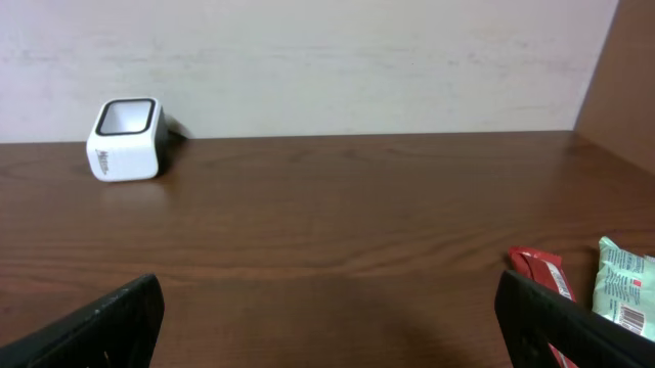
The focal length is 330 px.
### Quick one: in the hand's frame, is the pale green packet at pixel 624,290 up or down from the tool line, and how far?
In the gripper's frame, the vertical correction needed to align with the pale green packet at pixel 624,290 is 129 mm down.

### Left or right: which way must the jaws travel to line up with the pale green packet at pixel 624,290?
From the hand's current position, the pale green packet at pixel 624,290 is to the right.

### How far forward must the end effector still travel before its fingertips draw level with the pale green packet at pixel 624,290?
For the fingertips to be even with the pale green packet at pixel 624,290, the arm must advance 146 mm.

